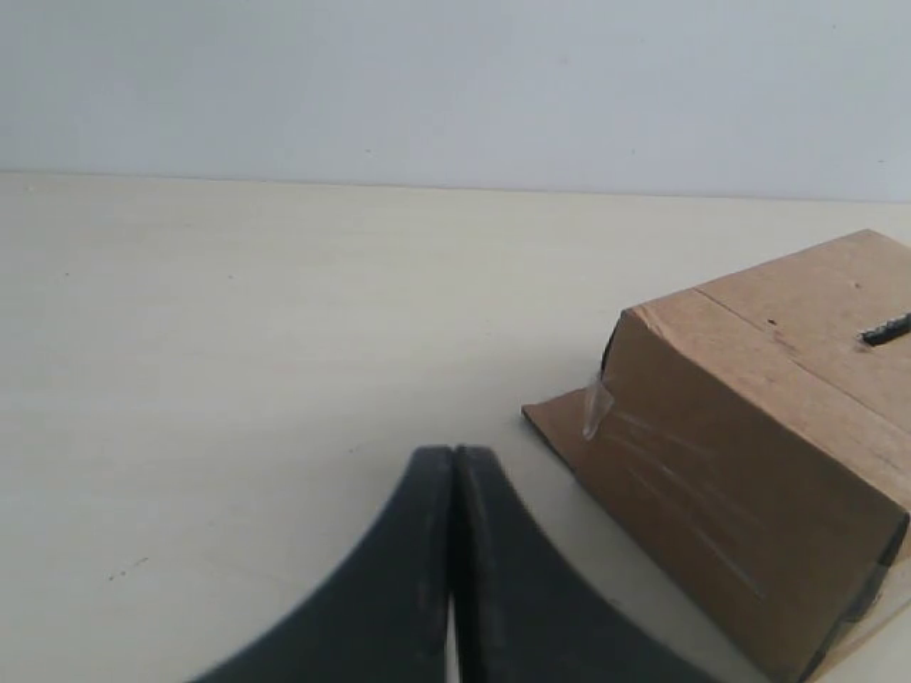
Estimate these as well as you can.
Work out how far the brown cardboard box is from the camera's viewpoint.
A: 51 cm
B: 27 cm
B: 27 cm
